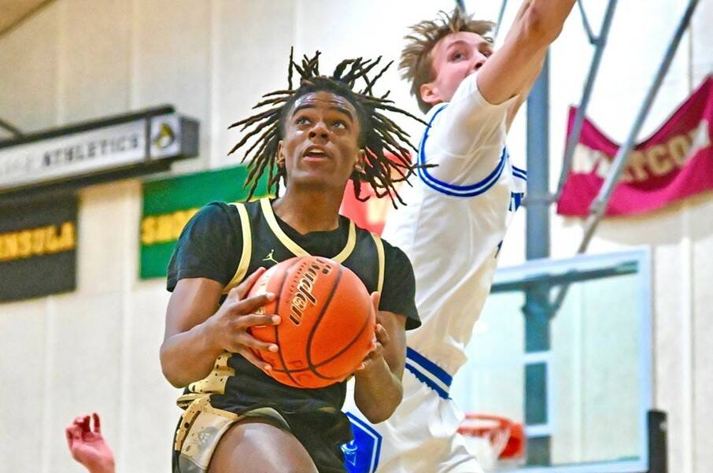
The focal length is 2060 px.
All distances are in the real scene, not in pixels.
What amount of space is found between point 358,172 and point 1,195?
1777 cm

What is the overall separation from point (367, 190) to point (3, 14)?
29.8 ft

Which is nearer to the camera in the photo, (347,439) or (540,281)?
(347,439)

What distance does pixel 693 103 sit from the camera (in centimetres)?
1496

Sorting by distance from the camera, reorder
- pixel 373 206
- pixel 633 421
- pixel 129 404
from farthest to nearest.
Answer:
pixel 129 404
pixel 373 206
pixel 633 421

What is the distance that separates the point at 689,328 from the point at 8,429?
1000cm

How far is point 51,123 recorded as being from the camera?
23.4 metres

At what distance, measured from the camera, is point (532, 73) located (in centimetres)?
738

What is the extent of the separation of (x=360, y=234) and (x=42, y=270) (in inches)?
667

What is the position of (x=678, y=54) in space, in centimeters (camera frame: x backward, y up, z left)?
(-1520, 134, -238)

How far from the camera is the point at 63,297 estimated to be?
22.1 meters

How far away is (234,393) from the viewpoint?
5.33 metres

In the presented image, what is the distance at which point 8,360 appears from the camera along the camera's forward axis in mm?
22659

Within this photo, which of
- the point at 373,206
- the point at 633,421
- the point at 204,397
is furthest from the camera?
the point at 373,206

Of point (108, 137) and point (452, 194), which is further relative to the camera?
point (108, 137)

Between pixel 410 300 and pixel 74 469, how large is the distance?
609 inches

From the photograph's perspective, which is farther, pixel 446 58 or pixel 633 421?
pixel 633 421

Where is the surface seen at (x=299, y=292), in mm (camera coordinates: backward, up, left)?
(-4985, -135, 138)

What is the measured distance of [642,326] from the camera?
566 inches

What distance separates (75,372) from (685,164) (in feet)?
28.2

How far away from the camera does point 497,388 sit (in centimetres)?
1511

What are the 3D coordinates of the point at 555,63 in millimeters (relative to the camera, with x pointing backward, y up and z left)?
(-16218, 1363, -1571)

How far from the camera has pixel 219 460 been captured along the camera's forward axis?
520 centimetres
